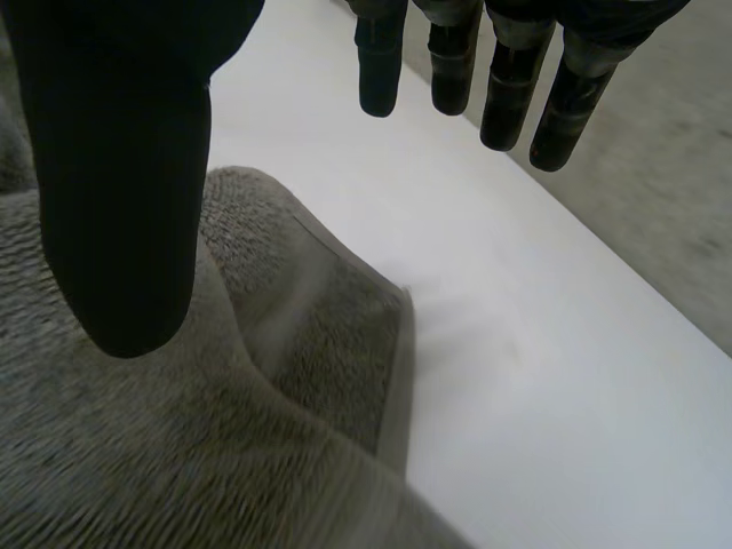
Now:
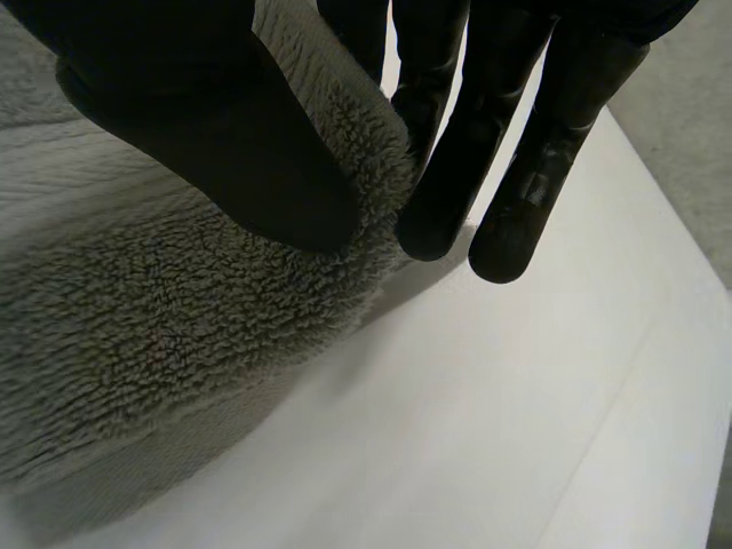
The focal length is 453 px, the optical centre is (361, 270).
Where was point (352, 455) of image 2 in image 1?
out of view
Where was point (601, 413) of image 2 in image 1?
out of view
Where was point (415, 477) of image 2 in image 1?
out of view
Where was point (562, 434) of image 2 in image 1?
out of view
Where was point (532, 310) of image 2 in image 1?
out of view
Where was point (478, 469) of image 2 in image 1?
out of view
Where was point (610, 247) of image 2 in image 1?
out of view
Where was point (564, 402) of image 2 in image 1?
out of view
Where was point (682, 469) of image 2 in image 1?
out of view
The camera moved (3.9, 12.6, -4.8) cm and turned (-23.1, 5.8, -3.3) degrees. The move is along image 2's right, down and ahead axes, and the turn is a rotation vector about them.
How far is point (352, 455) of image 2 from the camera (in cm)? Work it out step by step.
In image 1: out of view, so can't triangulate
Depth by eye ≈ 19.7 cm
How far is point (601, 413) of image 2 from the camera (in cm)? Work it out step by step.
In image 1: out of view, so can't triangulate
Depth by eye ≈ 31.6 cm
